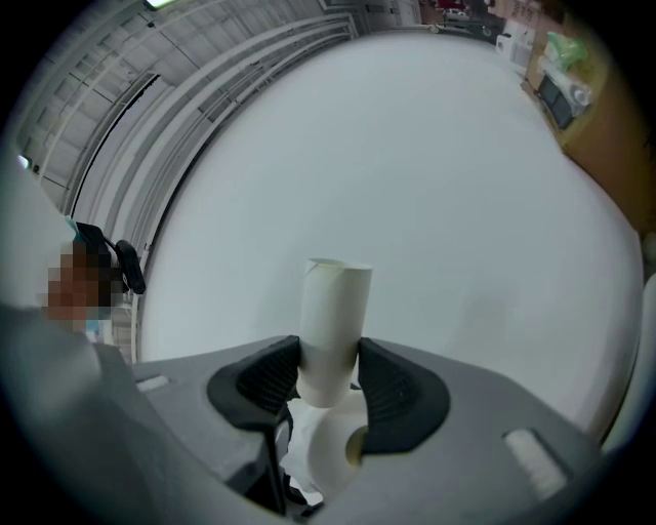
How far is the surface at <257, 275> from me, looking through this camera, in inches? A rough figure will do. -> 13 in.
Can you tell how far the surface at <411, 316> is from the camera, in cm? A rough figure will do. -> 21 cm.
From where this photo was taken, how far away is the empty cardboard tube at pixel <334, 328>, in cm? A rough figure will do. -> 9 cm.
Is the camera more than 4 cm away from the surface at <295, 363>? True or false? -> True.
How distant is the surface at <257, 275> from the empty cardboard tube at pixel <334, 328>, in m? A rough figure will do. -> 0.30 m.
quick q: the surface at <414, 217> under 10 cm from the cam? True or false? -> False.
